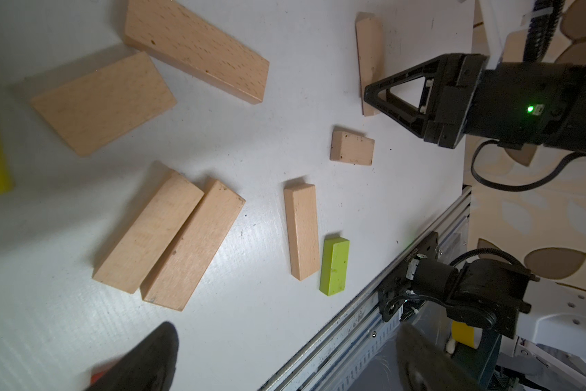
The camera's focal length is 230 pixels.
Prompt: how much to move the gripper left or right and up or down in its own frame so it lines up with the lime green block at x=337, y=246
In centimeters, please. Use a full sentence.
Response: Move the gripper 5.7 cm to the right and 6.8 cm down.

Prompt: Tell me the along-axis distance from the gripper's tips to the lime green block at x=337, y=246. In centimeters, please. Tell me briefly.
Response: 14.9 cm from the fingertips.

